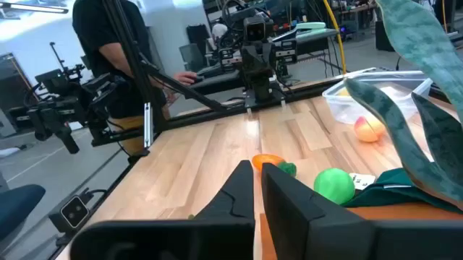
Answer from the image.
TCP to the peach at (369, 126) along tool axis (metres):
0.286
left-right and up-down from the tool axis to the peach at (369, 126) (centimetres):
right 23.1 and down 7.9
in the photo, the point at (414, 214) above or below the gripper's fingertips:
below
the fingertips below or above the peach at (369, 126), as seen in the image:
below
